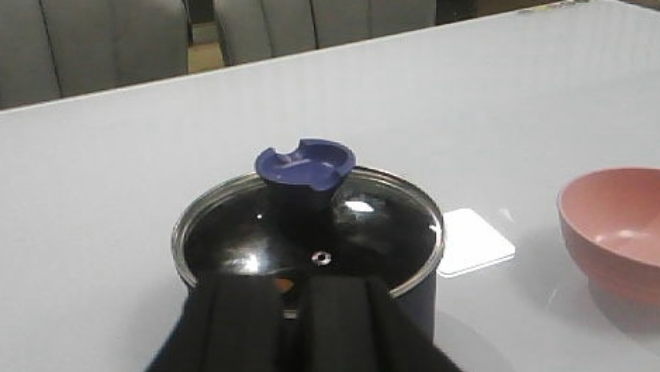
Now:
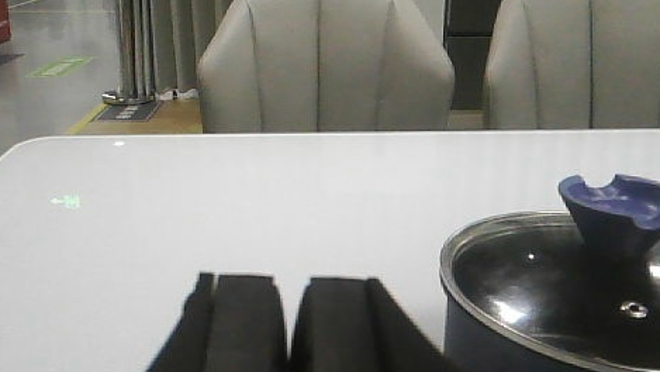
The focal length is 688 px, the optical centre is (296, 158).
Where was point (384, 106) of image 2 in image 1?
[123, 48]
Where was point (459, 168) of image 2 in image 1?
[197, 115]
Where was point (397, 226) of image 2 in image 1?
[144, 191]
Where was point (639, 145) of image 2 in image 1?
[348, 61]
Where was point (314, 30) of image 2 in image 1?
out of view
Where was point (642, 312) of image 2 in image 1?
[327, 258]
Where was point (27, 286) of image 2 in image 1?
out of view
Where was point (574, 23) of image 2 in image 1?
out of view
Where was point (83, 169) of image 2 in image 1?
out of view
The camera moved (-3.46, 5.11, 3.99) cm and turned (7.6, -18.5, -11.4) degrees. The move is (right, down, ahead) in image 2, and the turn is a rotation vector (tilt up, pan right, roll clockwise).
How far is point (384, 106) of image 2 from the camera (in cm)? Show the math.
Match in image 1: (123, 48)
Lens distortion: small
With the camera's turn undone = (123, 48) rotated by (-7.6, 18.5, 11.4) degrees = (364, 133)
Shift in y = 133 - 106 = 27 px
Pixels from centre = 133 - 158 = -25 px
Depth = (focal length · move down - pixels from centre · move ahead) / shift = (688 · 5.11 - (-25) · 3.99) / 27 = (3515.68 - (-99.75)) / 27 = 3615.43 / 27 = 133.9 cm
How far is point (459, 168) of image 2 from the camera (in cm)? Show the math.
Match in image 1: (197, 115)
Lens distortion: small
With the camera's turn undone = (197, 115) rotated by (-7.6, 18.5, 11.4) degrees = (421, 210)
Shift in y = 210 - 168 = 42 px
Pixels from centre = 210 - 158 = 52 px
Depth = (focal length · move down - pixels from centre · move ahead) / shift = (688 · 5.11 - 52 · 3.99) / 42 = (3515.68 - 207.48) / 42 = 3308.2 / 42 = 78.8 cm
